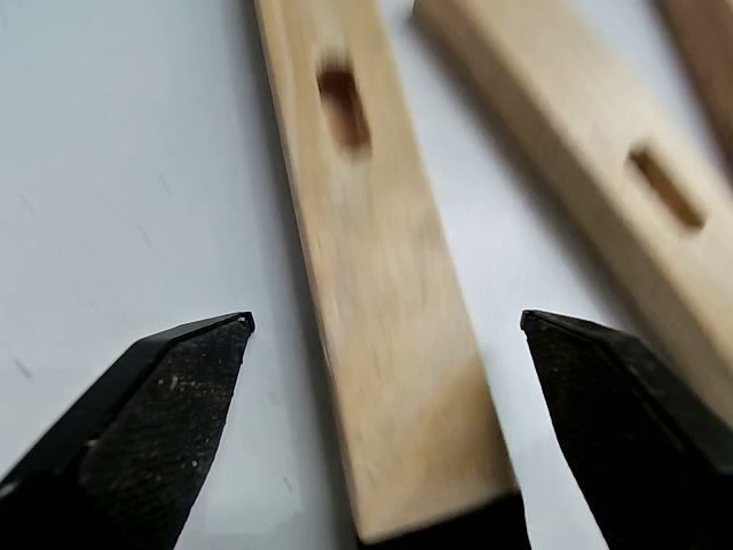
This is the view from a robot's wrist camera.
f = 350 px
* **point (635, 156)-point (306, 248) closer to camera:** point (306, 248)
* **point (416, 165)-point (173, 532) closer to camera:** point (173, 532)
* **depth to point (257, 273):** 110 millimetres
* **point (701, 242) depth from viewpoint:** 116 millimetres
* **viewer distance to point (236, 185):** 117 millimetres
